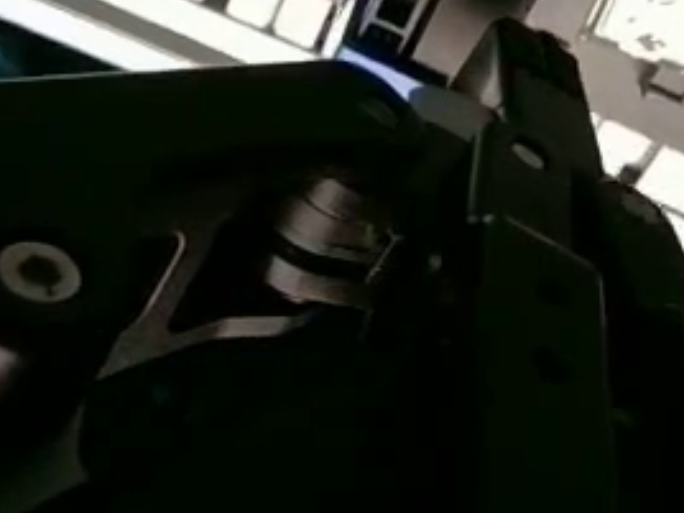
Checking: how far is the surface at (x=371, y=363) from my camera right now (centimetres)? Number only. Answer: 9.1
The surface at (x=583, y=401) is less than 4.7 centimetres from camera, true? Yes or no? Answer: no
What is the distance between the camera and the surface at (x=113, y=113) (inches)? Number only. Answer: 3.7
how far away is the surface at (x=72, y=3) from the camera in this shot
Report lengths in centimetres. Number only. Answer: 34.9
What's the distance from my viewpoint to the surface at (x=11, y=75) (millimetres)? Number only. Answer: 1304
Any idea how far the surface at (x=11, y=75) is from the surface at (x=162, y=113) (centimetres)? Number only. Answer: 128.9
